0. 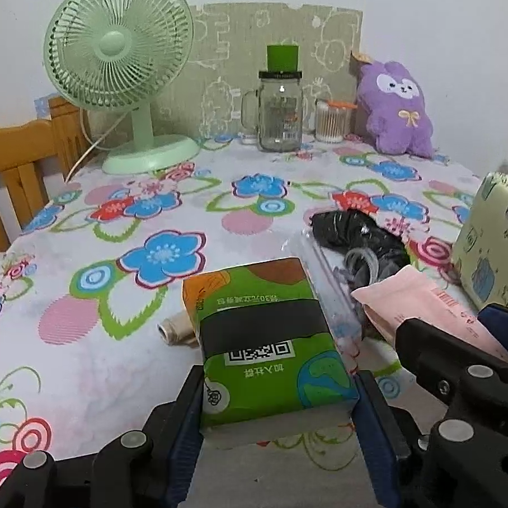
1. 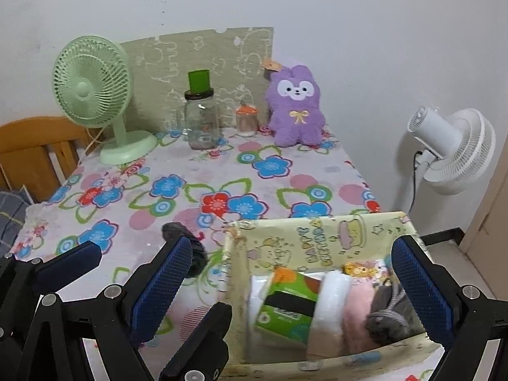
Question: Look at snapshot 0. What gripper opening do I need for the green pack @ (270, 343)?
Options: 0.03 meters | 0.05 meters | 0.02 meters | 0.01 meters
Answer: 0.05 meters

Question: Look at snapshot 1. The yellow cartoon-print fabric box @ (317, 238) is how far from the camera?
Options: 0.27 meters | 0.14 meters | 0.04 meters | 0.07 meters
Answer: 0.27 meters

